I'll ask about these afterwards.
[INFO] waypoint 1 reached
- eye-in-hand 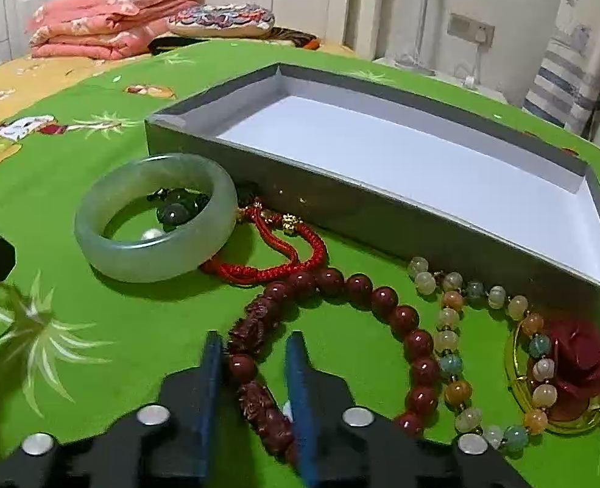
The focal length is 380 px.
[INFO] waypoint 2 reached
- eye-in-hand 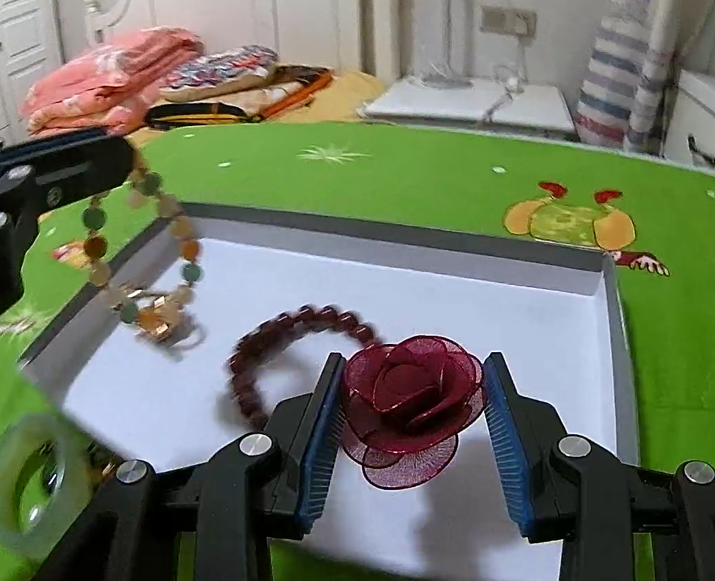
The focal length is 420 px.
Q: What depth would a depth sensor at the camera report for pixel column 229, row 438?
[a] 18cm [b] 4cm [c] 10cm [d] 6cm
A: a
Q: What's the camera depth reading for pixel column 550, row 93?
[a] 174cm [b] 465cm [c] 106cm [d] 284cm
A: c
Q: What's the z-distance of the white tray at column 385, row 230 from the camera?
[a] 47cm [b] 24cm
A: b
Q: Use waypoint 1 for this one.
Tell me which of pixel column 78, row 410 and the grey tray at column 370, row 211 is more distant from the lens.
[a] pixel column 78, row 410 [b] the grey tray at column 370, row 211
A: b
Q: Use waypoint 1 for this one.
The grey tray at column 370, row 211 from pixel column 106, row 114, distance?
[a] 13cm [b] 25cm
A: b
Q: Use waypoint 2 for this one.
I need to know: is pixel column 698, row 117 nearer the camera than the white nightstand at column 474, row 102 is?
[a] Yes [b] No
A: a
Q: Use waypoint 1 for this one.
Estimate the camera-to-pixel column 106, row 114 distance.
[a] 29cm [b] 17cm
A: a
